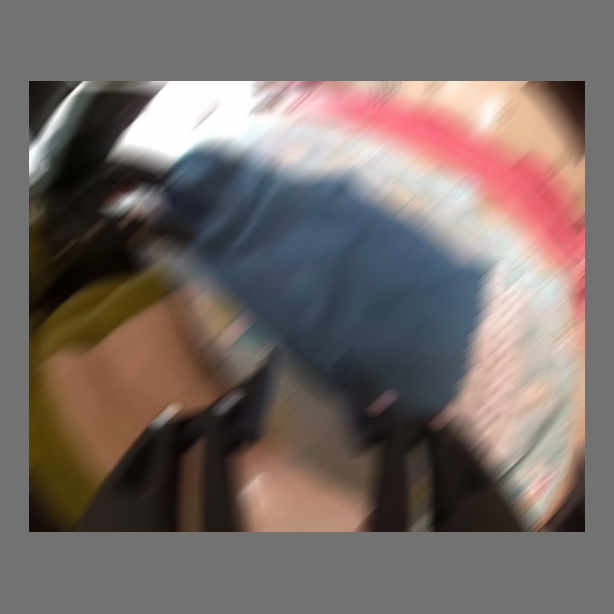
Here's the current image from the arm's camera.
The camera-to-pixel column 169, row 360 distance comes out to 0.159 m.
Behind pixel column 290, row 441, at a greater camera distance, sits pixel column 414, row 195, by 0.127 m.
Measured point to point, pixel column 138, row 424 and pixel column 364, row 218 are 0.287 m apart.
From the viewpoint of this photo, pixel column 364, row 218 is 0.210 m away.
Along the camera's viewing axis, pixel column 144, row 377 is 0.132 m out.
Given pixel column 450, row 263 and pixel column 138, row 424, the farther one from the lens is pixel column 450, row 263.
